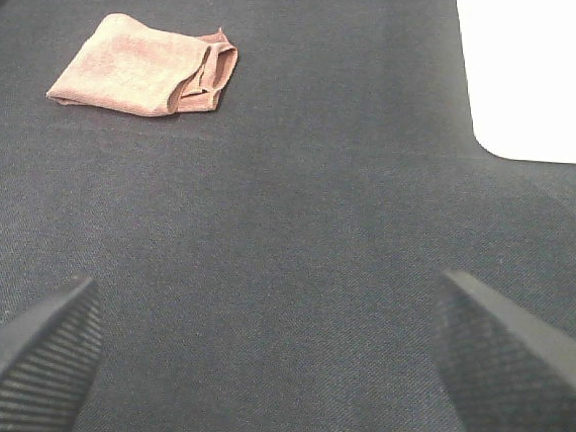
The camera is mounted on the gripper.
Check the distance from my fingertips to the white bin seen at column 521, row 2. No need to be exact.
35 centimetres.
